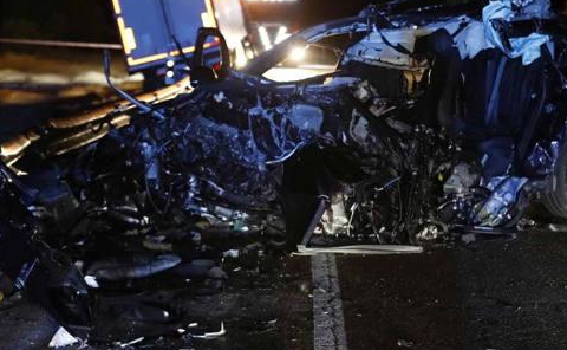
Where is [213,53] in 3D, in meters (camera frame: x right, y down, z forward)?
(-1.20, -2.06, 12.20)

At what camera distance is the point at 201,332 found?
4161 millimetres

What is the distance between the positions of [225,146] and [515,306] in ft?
8.73

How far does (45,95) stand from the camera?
14.0 m

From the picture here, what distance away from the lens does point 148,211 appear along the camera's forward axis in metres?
6.01

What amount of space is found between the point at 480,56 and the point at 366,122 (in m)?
1.29

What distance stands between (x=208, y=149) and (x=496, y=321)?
9.10ft

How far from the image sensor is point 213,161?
19.4 feet

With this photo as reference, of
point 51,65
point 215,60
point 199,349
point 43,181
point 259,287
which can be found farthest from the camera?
point 51,65

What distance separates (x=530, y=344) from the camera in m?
3.89

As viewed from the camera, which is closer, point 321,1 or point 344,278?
point 344,278

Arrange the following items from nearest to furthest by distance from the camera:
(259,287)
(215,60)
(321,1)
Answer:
(259,287), (215,60), (321,1)

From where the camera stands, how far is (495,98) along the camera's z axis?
6034 mm

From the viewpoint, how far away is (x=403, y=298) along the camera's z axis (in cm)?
456

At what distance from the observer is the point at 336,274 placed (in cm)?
496

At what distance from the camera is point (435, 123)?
580 cm

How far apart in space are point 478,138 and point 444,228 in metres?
0.86

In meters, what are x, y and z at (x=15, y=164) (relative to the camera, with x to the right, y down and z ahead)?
(-2.57, -0.10, 6.88)

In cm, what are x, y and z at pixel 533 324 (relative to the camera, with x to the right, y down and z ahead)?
(147, 88, 413)

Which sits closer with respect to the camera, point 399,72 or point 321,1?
point 399,72

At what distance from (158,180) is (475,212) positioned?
2600 mm

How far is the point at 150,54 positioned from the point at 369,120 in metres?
8.24

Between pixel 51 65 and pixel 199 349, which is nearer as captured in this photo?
pixel 199 349
